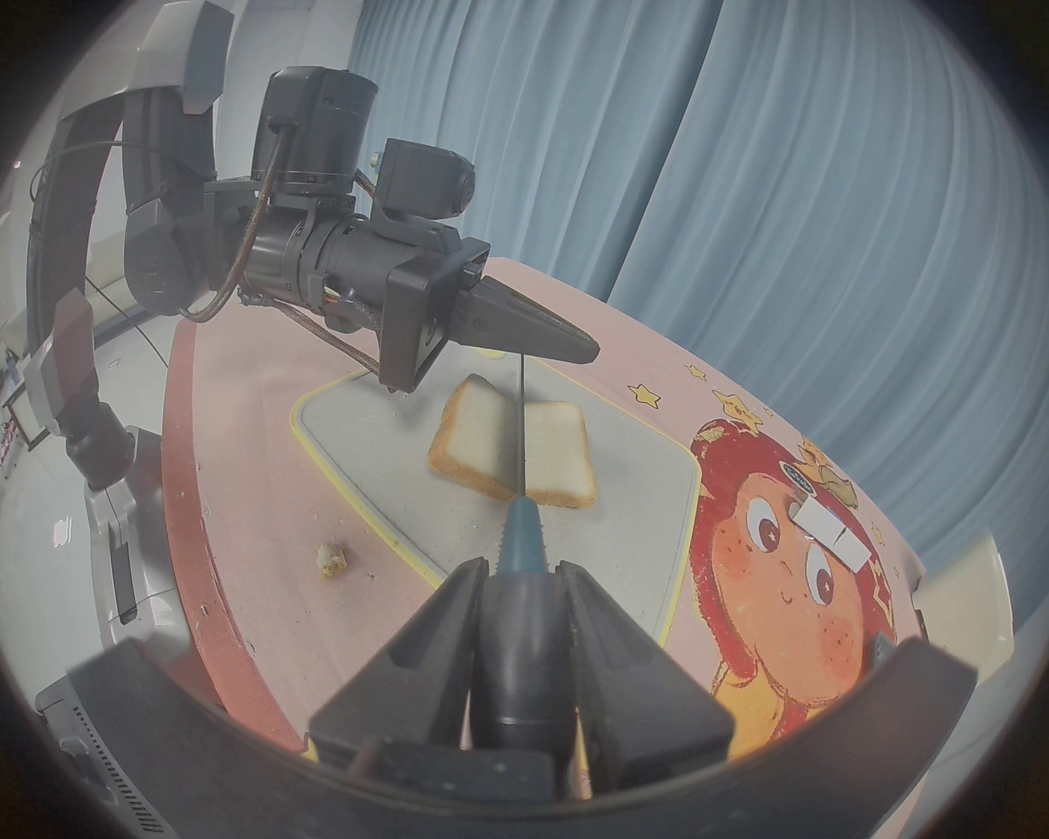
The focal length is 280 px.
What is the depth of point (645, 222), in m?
0.708
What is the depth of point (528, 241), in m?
1.051
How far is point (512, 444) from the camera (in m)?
0.167
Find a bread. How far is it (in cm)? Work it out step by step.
Position in the image: (555, 452)
Endpoints: (525, 455), (589, 454)
Size in the image = sqrt((589 - 525)^2 + (455 - 454)^2) = 64 px
True size ≈ 3.8 cm
Depth = focal length * true size / size in the image = 280 * 3.8 / 64 = 16.6 cm
